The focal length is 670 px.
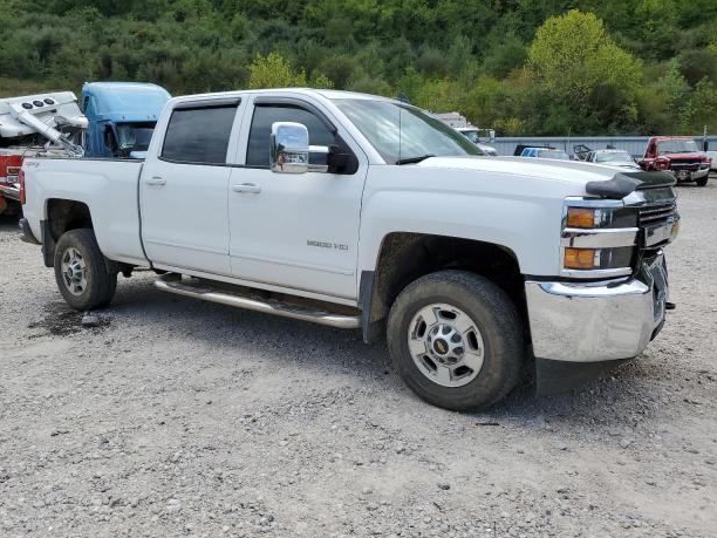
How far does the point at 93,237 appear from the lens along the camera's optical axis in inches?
245

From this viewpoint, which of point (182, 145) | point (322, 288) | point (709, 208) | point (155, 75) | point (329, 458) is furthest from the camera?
point (155, 75)

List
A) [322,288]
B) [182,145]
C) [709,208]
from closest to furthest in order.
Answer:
[322,288] < [182,145] < [709,208]

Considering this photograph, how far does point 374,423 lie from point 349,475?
61cm

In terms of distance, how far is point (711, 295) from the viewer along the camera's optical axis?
6.99m

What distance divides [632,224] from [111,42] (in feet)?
261

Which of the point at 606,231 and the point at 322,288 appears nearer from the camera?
the point at 606,231

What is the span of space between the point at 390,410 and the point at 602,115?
180 feet

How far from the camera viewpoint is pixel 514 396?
4.32m

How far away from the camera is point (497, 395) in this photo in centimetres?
387

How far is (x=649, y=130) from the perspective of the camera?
52.5 m

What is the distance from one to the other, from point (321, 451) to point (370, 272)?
3.94ft

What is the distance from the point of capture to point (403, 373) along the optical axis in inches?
165

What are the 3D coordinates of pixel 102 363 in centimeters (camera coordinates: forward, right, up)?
(499, -192, -71)

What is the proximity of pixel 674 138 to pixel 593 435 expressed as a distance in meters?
26.0

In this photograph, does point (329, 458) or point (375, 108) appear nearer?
point (329, 458)

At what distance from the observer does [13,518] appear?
296 centimetres

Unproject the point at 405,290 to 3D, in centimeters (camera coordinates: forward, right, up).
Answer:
(415, 29, -13)

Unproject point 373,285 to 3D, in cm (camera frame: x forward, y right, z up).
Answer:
(426, 9, -10)

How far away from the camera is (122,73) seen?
65905 mm

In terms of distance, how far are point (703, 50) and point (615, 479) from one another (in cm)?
7363

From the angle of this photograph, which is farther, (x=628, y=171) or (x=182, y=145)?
(x=182, y=145)

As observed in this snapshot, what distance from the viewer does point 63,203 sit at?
6.50 metres
